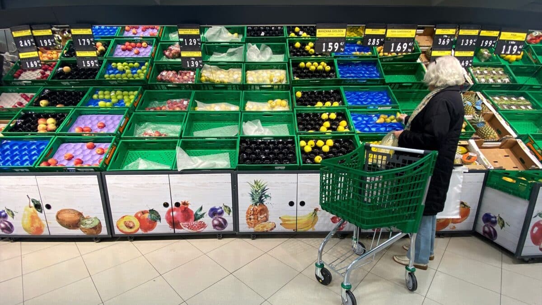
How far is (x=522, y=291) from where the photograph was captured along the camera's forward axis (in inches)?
92.5

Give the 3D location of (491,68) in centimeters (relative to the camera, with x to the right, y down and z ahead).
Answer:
(336, -127, 410)

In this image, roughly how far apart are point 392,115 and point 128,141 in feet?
10.6

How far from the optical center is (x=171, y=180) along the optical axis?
112 inches

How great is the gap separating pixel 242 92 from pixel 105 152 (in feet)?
5.90

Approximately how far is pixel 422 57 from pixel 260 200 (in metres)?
3.35

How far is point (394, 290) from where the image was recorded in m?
2.33

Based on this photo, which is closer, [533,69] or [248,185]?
[248,185]

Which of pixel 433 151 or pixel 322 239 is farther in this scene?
pixel 322 239

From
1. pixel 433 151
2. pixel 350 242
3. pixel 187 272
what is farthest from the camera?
pixel 350 242

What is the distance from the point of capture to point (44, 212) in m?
2.92

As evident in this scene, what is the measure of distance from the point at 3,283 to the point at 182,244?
1.56m

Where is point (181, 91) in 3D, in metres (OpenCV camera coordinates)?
(-1.24, -0.85, 3.74)

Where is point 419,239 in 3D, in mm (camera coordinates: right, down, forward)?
(1347, 787, 2441)

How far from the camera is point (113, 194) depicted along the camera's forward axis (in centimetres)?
287

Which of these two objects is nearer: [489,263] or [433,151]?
[433,151]

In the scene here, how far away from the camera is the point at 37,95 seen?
356cm

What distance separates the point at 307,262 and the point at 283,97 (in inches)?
86.1

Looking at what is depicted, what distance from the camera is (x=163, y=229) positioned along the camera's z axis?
119 inches

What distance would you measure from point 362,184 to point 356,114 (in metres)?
1.75

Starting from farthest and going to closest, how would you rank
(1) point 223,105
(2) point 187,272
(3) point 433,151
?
(1) point 223,105
(2) point 187,272
(3) point 433,151

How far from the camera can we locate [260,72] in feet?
13.0

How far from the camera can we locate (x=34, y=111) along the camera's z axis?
3395 mm
